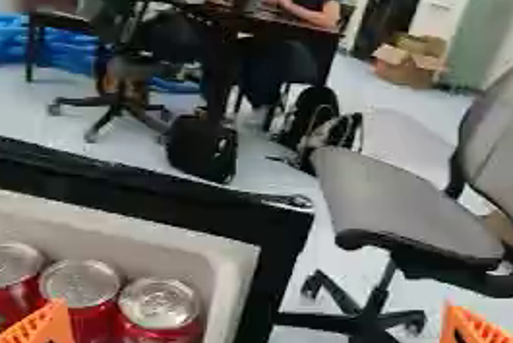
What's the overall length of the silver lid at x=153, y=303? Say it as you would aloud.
five centimetres
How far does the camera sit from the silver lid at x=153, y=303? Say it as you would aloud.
thirty-three centimetres
